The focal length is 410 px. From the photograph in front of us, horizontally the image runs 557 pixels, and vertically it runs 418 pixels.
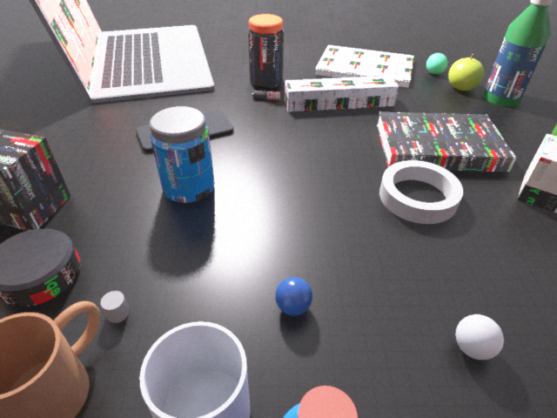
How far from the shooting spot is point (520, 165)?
2.013 feet

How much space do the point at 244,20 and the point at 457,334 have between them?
0.942 m

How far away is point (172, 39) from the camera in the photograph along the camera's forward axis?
928mm

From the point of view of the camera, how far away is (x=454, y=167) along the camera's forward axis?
59.8 centimetres

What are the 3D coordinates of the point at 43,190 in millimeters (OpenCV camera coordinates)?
(-285, -23, 501)

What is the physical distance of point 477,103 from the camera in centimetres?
75.2

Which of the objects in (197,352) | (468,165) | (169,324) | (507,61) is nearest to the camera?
(197,352)

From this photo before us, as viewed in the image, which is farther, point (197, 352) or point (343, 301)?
point (343, 301)

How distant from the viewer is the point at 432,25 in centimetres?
104.9

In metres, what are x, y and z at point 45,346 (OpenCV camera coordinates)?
(-0.204, 0.120, 0.361)

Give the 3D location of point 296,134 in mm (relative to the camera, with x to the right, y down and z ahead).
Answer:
(29, -120, 668)

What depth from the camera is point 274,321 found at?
41.4cm

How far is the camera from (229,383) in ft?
1.191

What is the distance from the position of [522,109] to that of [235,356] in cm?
68.9

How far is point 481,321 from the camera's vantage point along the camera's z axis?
371mm

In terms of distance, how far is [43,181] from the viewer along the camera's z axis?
49.8 cm

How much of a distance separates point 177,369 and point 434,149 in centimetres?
45.6

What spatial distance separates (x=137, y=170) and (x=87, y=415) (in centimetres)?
34.0

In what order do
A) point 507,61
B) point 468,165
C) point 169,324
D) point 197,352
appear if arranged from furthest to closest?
point 507,61, point 468,165, point 169,324, point 197,352

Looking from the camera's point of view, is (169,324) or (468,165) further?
(468,165)

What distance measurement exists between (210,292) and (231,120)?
0.351 metres

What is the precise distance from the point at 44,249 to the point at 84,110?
366mm

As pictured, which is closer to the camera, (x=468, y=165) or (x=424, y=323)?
(x=424, y=323)
